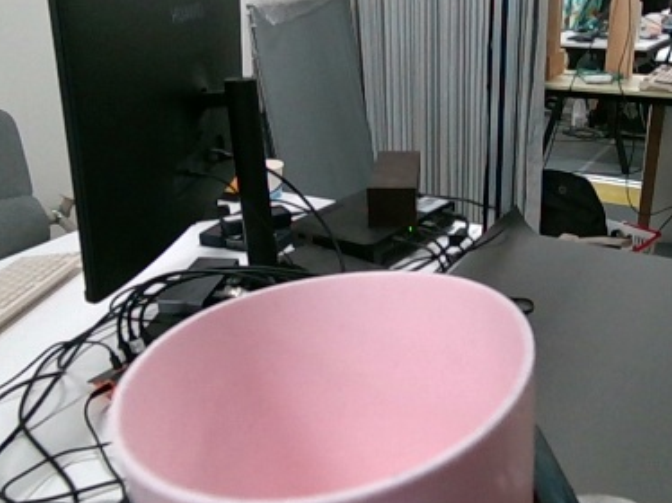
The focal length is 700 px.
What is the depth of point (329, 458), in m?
0.16
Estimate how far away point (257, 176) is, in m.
0.94
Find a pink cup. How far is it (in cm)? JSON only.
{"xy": [324, 437], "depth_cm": 16.3}
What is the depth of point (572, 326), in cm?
93.6
